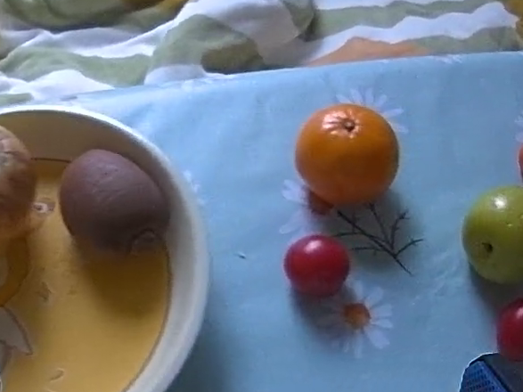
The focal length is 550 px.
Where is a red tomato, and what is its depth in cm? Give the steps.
Position in the image: (317, 260)
Edge pixels: (284, 265), (349, 265)
Size in pixels = 349 − 284 = 65 px
Physical size ≈ 3.3 cm
Depth = focal length × physical size / size in pixels = 550 × 3.3 / 65 = 27.9 cm
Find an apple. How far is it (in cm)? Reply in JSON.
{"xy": [510, 232], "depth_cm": 25.6}
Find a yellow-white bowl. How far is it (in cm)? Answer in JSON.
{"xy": [55, 132], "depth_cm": 30.2}
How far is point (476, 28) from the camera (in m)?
0.649
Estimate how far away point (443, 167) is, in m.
0.336
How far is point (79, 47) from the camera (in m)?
0.650
